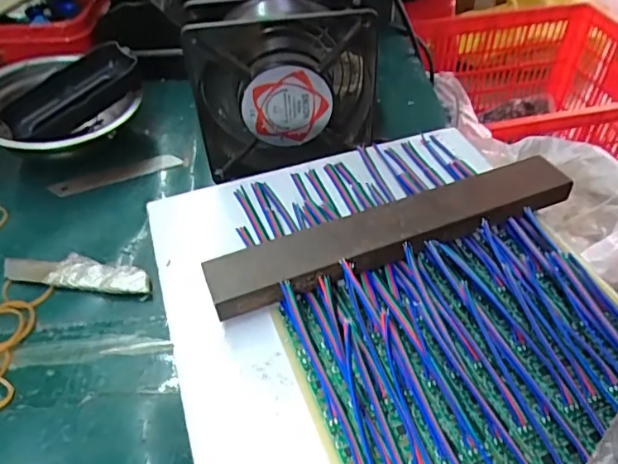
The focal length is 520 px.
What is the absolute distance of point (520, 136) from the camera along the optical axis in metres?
1.000

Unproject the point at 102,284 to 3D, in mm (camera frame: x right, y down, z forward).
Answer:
(-126, 32, 316)

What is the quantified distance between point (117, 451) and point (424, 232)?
0.616 feet

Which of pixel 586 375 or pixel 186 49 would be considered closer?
pixel 586 375

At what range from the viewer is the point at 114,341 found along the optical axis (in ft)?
0.970

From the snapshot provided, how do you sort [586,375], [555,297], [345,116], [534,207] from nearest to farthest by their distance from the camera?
[586,375] → [555,297] → [534,207] → [345,116]

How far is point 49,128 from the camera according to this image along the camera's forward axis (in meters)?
0.394

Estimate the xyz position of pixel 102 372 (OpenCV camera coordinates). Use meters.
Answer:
(-0.112, 0.076, 0.281)

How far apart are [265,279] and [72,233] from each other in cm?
17.4

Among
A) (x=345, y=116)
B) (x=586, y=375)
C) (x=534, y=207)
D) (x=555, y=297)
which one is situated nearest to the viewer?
(x=586, y=375)

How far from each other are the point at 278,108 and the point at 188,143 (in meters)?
0.105

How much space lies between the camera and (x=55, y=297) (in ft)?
1.045

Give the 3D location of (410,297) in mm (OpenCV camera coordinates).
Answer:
(52, 33, 264)

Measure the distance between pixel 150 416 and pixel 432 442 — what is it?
0.140m

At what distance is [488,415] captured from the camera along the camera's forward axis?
0.221 meters

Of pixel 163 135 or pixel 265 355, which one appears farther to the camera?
pixel 163 135

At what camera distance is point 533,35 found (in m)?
1.521

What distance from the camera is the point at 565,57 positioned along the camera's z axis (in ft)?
4.847

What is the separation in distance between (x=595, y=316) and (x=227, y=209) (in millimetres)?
208

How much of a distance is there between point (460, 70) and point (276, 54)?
1.406 meters

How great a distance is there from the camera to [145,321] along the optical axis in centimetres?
30.6

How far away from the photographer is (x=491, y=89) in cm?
156.9

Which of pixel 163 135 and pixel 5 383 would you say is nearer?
pixel 5 383
